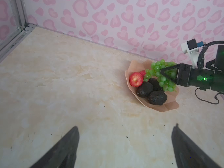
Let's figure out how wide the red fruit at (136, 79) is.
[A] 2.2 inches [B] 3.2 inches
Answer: A
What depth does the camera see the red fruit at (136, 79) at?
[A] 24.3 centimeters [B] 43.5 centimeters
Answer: B
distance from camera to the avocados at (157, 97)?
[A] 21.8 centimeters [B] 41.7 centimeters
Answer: B
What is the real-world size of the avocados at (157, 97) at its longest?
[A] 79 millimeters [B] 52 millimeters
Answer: A
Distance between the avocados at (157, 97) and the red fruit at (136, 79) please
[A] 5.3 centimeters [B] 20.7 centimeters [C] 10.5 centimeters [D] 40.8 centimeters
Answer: C
